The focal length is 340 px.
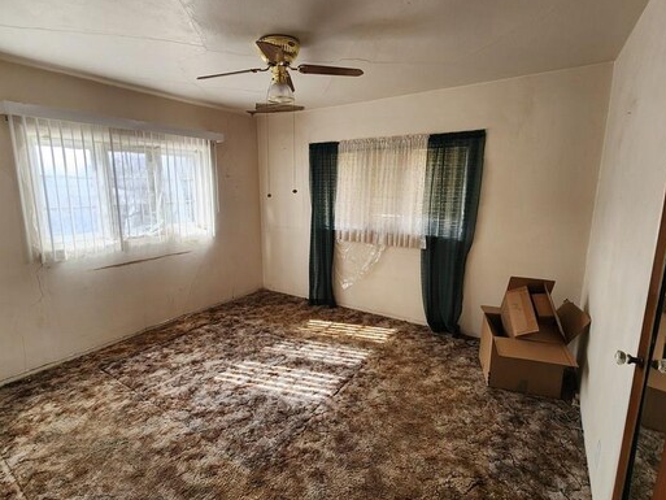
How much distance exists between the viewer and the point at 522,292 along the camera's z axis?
2629 millimetres

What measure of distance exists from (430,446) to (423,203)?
2.04 metres

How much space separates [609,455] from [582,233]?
178 cm

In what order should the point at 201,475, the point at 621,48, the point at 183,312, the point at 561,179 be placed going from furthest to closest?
1. the point at 183,312
2. the point at 561,179
3. the point at 621,48
4. the point at 201,475

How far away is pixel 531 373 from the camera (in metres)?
2.41

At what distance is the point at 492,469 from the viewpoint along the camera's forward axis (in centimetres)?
181

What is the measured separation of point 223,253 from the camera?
394cm

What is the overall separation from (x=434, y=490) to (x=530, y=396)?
1133 mm

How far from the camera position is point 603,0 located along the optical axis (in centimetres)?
165

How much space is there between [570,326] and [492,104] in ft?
5.90

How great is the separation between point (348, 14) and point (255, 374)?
239 centimetres

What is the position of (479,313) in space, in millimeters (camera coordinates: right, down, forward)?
(1320, 576, 3240)

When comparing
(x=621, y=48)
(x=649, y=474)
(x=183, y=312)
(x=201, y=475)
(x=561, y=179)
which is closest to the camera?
(x=649, y=474)

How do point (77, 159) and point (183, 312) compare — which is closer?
point (77, 159)

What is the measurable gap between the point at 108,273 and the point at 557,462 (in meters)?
3.37

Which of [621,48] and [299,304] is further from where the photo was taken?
[299,304]

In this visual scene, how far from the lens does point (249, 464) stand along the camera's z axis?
1.76 m

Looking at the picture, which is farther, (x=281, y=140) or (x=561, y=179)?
(x=281, y=140)

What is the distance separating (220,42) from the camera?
195cm

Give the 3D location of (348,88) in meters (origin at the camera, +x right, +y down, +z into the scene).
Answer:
(0.12, -1.40, 2.96)

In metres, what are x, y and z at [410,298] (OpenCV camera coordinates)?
(0.77, 0.49, 3.56)

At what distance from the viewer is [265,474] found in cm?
171

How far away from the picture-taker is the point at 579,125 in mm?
2620
